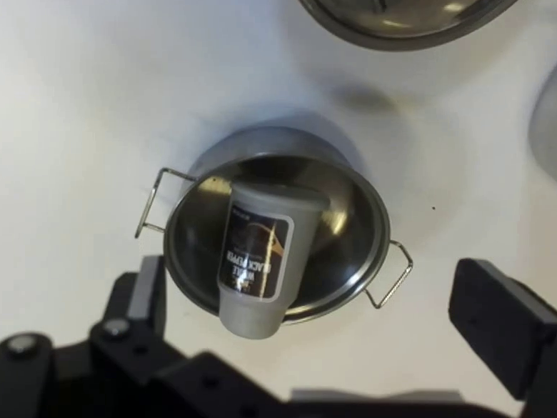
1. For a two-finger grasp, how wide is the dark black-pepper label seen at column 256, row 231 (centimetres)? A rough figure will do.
About 3 cm across.
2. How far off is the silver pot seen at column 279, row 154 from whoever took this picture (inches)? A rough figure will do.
About 8 in from the camera.
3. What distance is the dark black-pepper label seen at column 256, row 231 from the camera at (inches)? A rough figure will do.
Close to 9 in.
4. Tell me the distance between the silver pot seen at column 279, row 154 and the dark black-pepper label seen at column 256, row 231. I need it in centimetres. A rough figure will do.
Somewhere around 3 cm.
